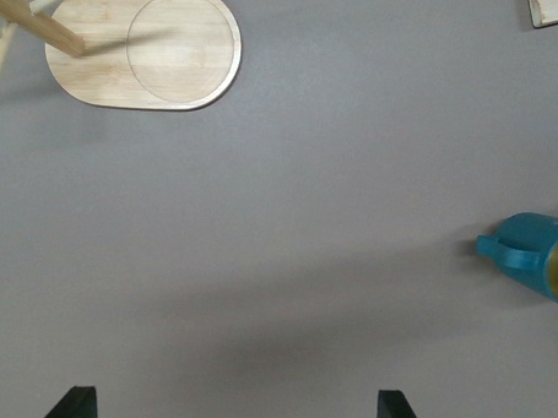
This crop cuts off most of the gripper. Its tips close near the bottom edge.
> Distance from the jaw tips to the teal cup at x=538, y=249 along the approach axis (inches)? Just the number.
11.7
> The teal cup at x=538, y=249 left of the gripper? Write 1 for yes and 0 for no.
0
